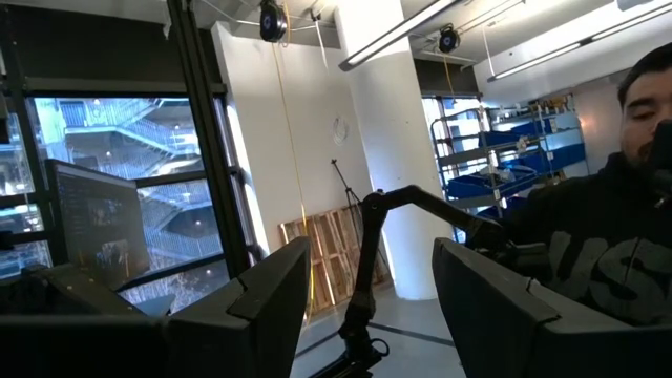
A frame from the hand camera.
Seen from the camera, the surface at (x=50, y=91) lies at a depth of 264.9 cm.
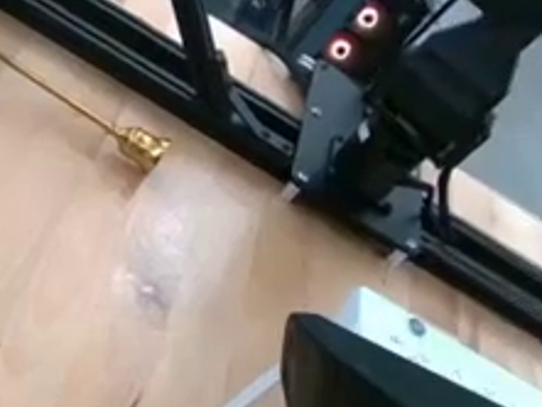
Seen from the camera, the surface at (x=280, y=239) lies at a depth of 64.9 cm.
